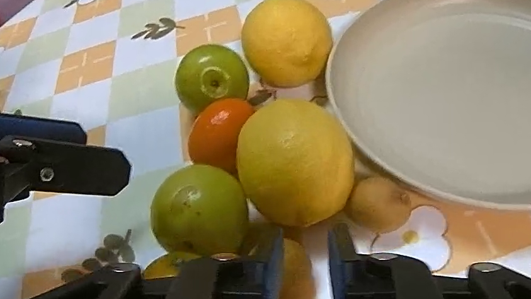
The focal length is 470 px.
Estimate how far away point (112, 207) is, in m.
0.256
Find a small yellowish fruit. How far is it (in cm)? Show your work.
Pixel: (377, 202)
Endpoints: (350, 194), (410, 216)
Size in the image = sqrt((410 - 350)^2 + (216 - 194)^2) = 64 px
Physical size ≈ 2.9 cm
Distance = focal length * physical size / size in the image = 470 * 2.9 / 64 = 21.3 cm
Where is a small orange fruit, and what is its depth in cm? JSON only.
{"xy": [220, 132], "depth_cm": 24.2}
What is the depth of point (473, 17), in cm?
31.2
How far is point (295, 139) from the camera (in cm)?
20.7
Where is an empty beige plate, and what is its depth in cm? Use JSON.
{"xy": [491, 88], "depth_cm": 27.0}
